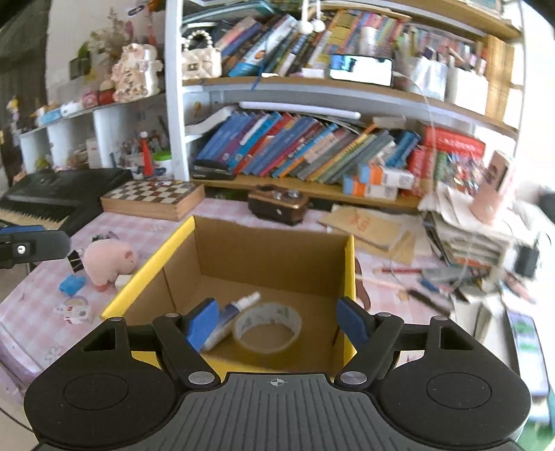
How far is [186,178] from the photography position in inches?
27.60

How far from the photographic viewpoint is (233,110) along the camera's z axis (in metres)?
0.660

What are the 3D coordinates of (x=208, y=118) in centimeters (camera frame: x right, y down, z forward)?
(-19.4, -33.2, 63.6)

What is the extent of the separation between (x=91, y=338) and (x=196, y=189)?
0.634 meters

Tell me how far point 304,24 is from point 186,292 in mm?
582

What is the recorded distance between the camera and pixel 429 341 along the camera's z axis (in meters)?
0.066

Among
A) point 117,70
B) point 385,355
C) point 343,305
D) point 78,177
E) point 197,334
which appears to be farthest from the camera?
point 78,177

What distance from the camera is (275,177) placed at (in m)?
0.739

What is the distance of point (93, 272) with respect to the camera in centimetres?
36.5

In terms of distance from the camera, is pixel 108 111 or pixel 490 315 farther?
pixel 108 111

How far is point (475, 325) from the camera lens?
1.006 feet

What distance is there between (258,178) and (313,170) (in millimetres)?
161

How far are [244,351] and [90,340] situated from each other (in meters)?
0.247

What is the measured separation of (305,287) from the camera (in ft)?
1.314

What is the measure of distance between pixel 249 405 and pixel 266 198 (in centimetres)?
55.7

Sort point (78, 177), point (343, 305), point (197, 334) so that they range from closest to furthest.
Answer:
1. point (197, 334)
2. point (343, 305)
3. point (78, 177)

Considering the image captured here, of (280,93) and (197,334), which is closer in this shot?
(197,334)

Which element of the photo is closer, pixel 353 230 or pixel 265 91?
pixel 353 230

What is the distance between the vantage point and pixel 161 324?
8.7 cm

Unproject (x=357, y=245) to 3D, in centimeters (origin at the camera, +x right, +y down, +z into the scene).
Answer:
(16.3, 1.1, 52.7)

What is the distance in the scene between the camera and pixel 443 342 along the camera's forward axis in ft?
0.233

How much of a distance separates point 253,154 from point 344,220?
1.052 feet

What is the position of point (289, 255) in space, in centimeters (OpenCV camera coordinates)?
(1.5, 2.3, 37.4)
